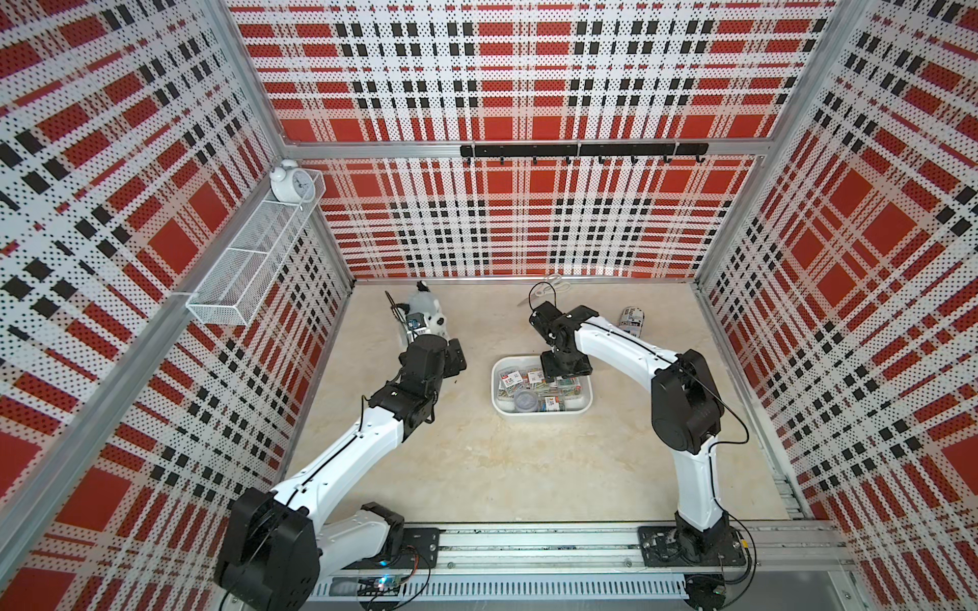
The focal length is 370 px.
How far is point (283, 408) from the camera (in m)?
0.934
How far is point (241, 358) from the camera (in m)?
0.785
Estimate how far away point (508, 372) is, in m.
0.956
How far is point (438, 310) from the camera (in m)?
0.931
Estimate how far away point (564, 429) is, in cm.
91.3
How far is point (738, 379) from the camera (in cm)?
105.0
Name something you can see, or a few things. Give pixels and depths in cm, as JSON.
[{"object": "black hook rail", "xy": [566, 150], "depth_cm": 90.4}, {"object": "white wire mesh shelf", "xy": [233, 293], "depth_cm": 69.5}, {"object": "white alarm clock", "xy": [289, 184], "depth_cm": 81.1}, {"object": "aluminium base rail", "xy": [541, 565], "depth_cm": 74.1}]
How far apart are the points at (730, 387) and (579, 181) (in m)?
0.689
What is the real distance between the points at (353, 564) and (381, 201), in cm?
87.5
